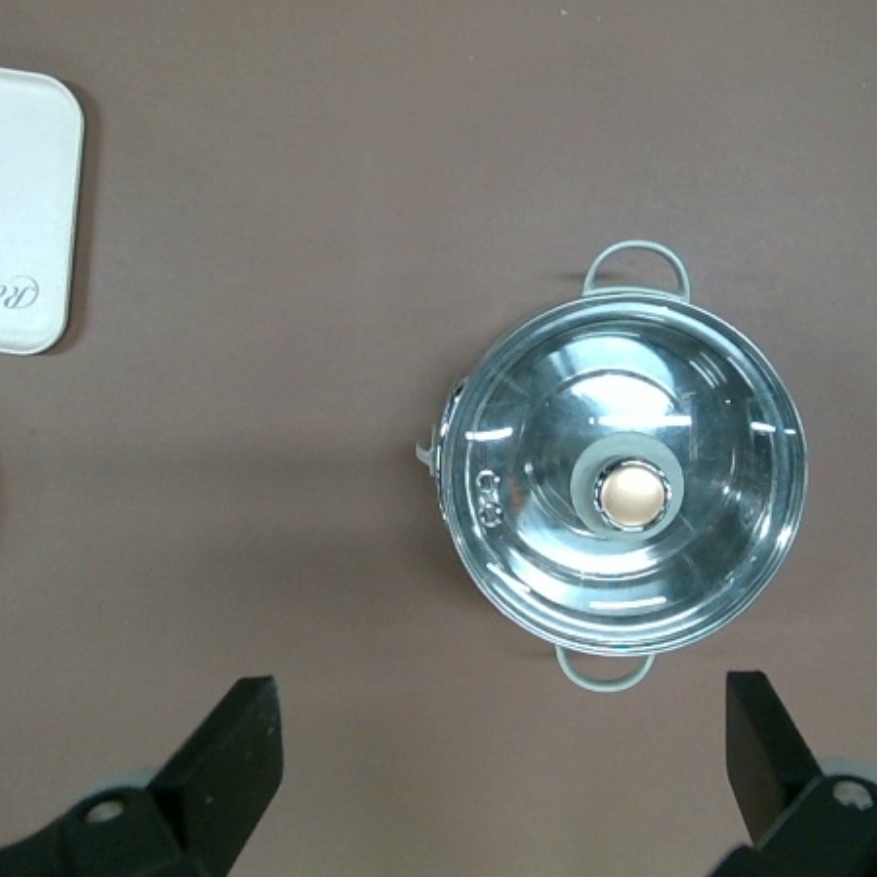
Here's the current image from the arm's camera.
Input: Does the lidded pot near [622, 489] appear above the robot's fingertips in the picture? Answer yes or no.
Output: Yes.
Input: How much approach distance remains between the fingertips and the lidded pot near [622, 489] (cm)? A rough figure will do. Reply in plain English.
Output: Looks like 28 centimetres.
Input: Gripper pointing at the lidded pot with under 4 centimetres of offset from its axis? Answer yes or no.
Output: No
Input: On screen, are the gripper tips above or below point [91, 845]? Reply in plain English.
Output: In the picture, the gripper tips are above point [91, 845].
